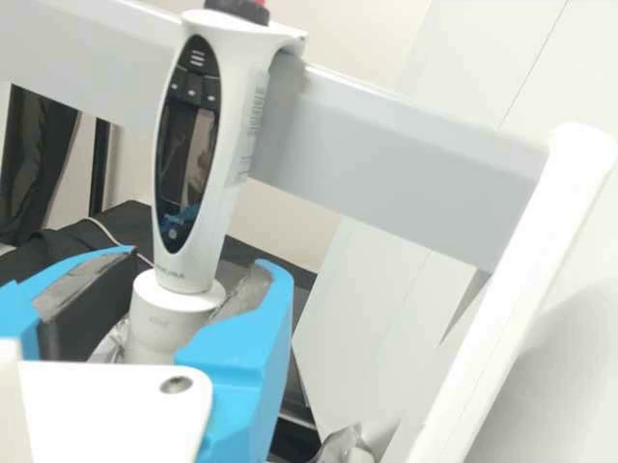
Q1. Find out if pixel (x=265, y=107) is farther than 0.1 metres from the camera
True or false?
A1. True

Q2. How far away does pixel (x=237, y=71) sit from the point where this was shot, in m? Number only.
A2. 0.135

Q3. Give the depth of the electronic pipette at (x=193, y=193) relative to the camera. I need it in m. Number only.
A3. 0.146

